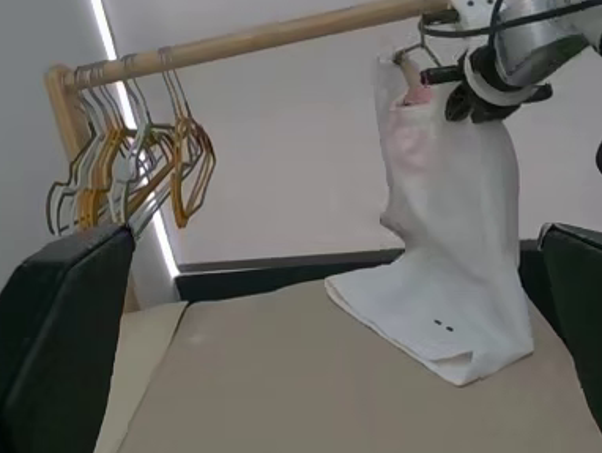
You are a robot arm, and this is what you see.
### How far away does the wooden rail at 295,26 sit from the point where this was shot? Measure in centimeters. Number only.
73.7

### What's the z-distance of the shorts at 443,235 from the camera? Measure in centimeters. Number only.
67.2

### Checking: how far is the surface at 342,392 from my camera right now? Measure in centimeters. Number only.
54.2

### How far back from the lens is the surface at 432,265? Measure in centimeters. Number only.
70.7

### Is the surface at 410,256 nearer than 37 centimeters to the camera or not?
No

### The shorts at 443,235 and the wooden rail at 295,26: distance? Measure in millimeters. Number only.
304

